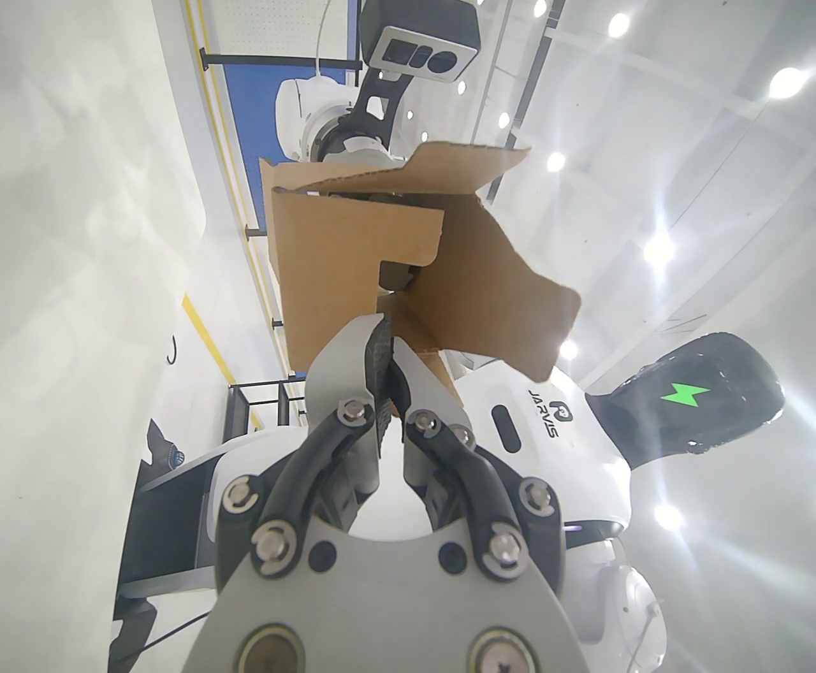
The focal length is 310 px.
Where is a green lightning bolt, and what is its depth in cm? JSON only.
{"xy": [684, 393], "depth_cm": 43.7}
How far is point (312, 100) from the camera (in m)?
0.269
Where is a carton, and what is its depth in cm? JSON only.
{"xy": [335, 220], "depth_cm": 11.0}
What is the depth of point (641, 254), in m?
3.502
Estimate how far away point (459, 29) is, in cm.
16.2
